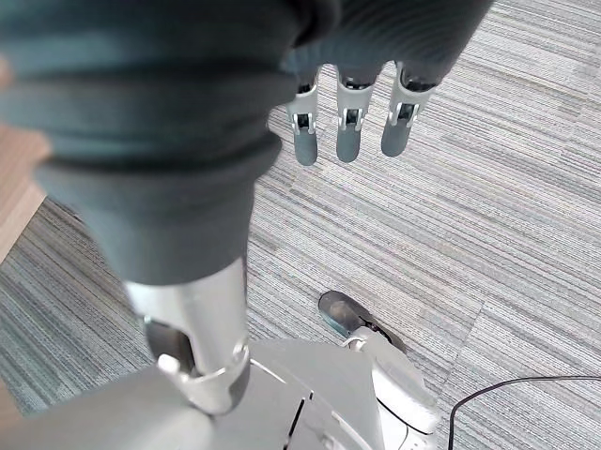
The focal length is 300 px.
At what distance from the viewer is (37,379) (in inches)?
28.29

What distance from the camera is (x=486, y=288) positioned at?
1.863 ft

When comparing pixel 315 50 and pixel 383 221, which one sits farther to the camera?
pixel 383 221

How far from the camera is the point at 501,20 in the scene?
67.4 cm

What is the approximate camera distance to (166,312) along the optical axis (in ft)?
0.226

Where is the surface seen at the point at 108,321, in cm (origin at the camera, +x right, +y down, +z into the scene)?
(-41.8, 19.2, 70.1)

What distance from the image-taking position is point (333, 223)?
0.637 metres

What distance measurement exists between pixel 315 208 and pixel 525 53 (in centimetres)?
57.6

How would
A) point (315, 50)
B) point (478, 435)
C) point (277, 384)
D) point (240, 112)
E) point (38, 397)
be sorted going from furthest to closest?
point (38, 397) > point (478, 435) > point (277, 384) > point (315, 50) > point (240, 112)

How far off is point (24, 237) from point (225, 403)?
984 millimetres

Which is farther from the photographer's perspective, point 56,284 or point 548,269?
point 56,284

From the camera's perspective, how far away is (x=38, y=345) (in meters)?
0.734

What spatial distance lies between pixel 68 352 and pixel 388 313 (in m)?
0.745

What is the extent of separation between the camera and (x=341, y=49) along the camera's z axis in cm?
7.4

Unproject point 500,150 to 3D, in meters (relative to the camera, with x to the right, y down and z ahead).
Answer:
(0.443, -0.184, 0.615)

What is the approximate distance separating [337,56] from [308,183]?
23.32 inches

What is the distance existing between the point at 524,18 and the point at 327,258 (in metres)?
0.712

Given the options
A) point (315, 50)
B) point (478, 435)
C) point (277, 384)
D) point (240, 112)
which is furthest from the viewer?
point (478, 435)

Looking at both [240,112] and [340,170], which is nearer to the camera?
[240,112]

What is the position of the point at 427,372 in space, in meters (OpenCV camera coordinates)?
(0.264, 0.249, 0.557)

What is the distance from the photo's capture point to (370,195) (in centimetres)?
63.6

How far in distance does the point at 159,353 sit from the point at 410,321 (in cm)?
58.4

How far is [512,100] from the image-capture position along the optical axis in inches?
24.93
